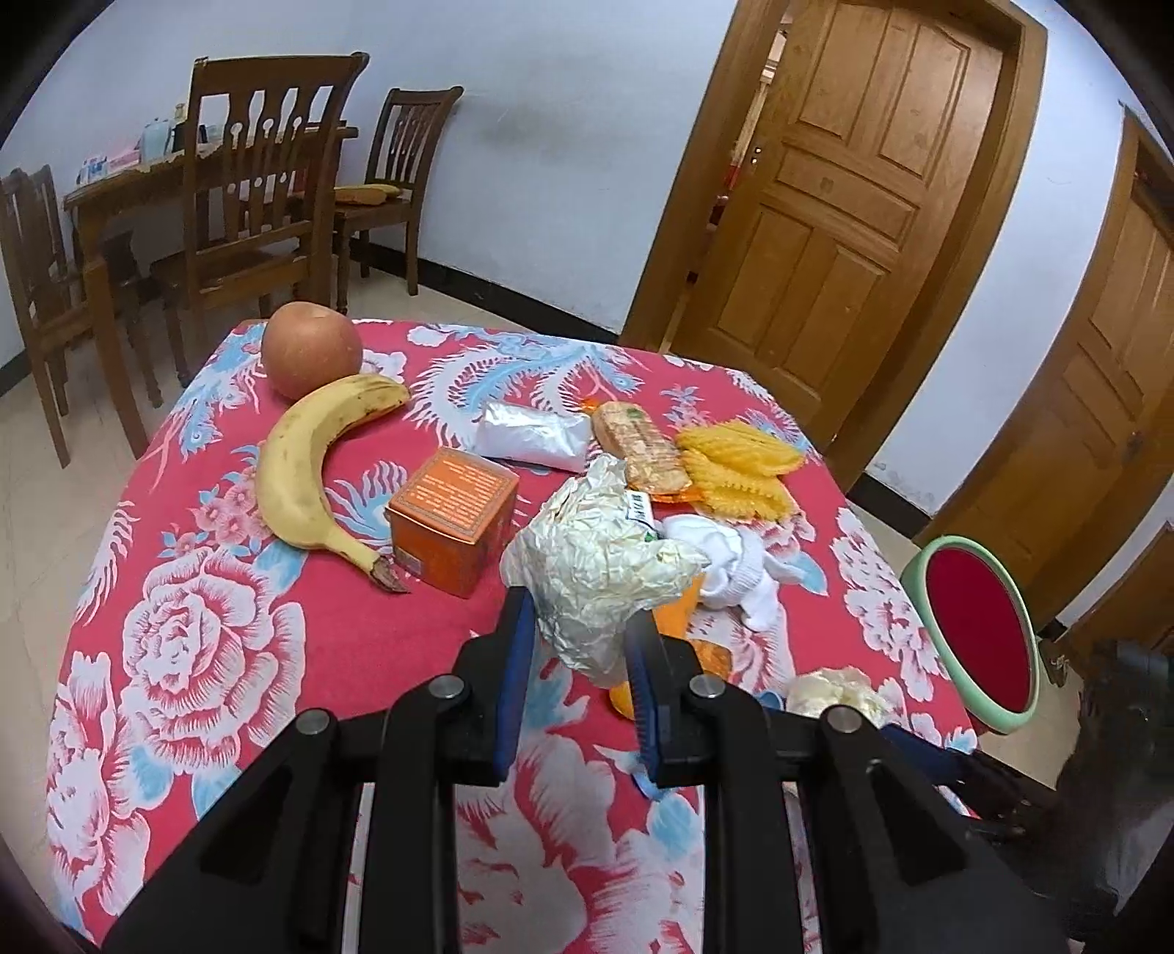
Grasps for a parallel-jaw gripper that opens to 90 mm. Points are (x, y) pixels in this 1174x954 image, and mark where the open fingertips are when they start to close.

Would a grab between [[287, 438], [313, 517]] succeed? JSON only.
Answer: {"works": false, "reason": "finger_hits_object"}

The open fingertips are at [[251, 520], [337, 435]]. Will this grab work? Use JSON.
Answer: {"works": false, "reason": "finger_hits_object"}

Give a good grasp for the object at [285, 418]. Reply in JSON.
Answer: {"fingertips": [[250, 473], [344, 473]]}

